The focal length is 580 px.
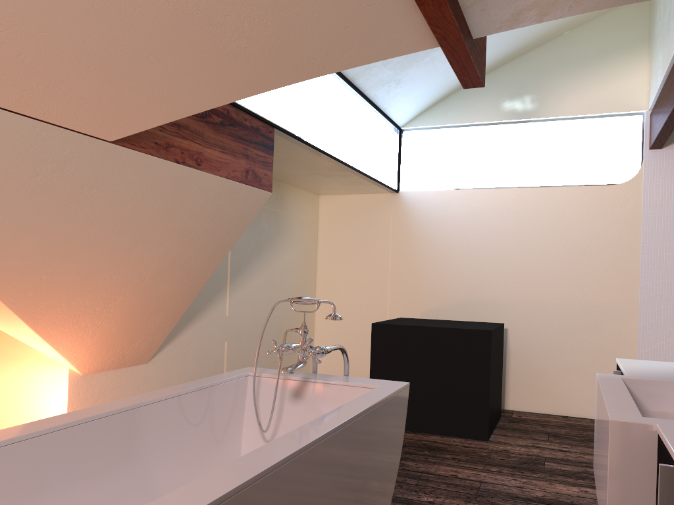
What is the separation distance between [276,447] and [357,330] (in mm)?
4058

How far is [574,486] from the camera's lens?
3.19 metres

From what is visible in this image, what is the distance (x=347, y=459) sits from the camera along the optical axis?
72.9 inches

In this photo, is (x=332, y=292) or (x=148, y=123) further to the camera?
(x=332, y=292)

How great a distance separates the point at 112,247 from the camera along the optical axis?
8.11 feet

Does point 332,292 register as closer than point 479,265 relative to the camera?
No

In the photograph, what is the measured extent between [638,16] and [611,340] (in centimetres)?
267

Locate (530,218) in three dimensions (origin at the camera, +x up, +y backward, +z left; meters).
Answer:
(0.49, -4.99, -1.65)

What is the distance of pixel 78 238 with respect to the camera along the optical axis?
2.28m

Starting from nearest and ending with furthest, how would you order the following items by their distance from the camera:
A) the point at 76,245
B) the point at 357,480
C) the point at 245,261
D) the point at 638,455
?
the point at 638,455 < the point at 357,480 < the point at 76,245 < the point at 245,261

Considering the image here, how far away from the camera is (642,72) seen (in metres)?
4.74

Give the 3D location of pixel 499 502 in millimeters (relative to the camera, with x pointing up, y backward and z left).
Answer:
(-1144, -2946, -823)

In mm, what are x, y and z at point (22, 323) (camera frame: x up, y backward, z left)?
(-194, -2389, 1288)

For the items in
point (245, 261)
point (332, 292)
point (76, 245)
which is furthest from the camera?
point (332, 292)

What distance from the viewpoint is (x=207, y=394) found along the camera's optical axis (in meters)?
2.35

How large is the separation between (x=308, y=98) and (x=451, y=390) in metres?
2.21

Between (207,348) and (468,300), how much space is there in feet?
7.79

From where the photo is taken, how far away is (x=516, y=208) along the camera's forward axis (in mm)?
5036

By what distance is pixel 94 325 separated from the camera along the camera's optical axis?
277 centimetres

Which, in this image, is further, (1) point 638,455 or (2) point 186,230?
(2) point 186,230

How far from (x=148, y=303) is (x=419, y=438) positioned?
2.11 m

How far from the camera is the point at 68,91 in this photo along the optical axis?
1.74m

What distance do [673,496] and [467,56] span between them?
79.2 inches
